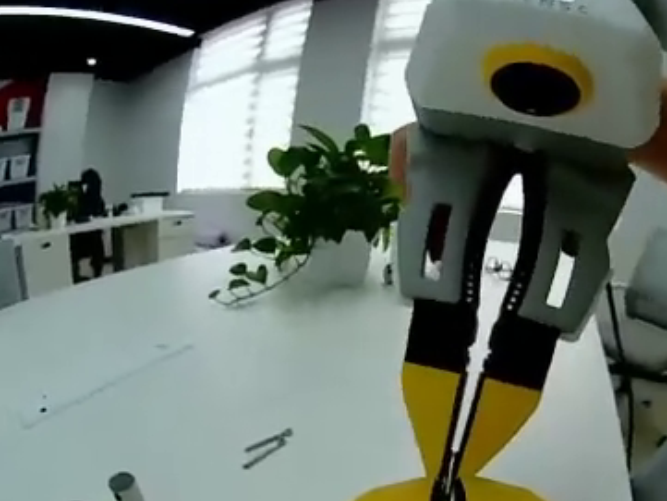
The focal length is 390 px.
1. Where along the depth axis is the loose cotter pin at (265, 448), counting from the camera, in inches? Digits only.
12.5
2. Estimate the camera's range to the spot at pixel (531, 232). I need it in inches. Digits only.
4.8
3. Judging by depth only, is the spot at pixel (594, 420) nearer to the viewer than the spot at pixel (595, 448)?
no
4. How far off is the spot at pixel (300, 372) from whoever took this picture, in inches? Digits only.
18.3
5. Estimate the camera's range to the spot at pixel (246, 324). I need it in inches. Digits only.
24.9
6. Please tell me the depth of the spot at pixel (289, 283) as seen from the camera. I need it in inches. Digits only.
35.1
